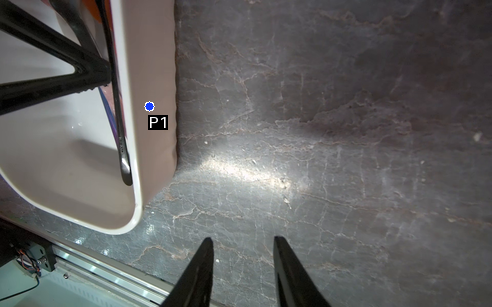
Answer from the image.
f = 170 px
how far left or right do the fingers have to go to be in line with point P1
6.6 cm left

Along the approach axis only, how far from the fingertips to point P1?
about 5.7 cm

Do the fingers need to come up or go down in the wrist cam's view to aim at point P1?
up

